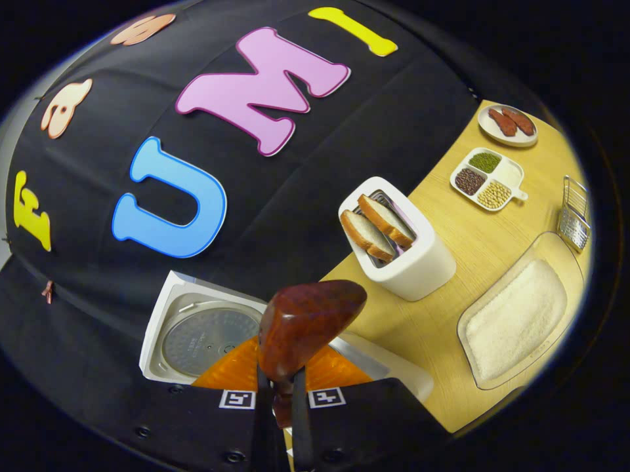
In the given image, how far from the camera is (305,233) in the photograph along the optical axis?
1.922 feet

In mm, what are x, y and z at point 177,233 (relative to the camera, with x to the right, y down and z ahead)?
(-349, -11, 455)

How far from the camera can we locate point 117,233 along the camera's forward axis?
376 millimetres

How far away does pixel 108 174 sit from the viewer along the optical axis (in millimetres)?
305

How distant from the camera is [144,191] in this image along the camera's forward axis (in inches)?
14.76

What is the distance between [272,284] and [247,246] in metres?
0.175

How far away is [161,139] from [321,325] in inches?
20.67

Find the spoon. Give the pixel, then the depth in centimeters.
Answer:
(310, 321), 7.0 centimeters

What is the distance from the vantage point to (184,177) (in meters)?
0.403

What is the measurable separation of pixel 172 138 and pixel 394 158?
0.579 m

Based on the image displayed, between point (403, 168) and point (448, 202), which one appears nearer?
point (448, 202)

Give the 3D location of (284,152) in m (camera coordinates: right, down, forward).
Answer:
(-0.065, -0.224, 0.455)

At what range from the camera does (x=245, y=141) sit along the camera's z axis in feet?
1.358

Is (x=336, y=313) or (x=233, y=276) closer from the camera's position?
(x=336, y=313)

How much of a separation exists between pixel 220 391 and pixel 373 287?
18.38 inches

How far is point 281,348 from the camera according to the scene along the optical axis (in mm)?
76

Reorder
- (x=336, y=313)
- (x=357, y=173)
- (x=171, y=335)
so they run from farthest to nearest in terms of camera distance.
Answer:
(x=357, y=173) → (x=171, y=335) → (x=336, y=313)

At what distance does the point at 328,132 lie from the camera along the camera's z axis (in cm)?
45.5
